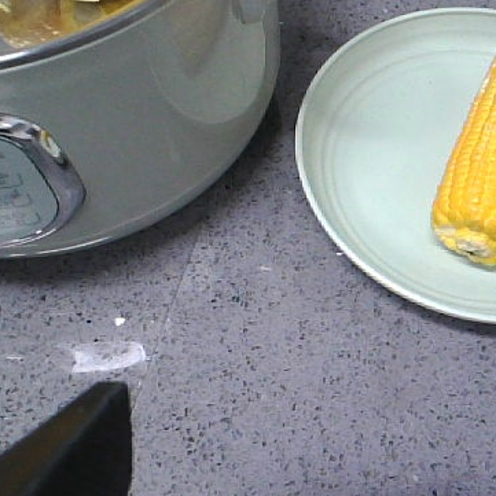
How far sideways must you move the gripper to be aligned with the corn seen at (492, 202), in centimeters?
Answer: right: 7.6 centimeters
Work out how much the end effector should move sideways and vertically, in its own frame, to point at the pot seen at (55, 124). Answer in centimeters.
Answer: left: 9.5 centimeters and up: 3.0 centimeters
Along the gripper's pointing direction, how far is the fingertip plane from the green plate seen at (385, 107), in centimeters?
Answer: 28.2 centimeters
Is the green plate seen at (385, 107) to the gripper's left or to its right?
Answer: right
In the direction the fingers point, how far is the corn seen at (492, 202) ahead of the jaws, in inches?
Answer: 7.6 inches
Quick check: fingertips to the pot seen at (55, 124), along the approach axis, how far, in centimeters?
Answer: 14.5 centimeters
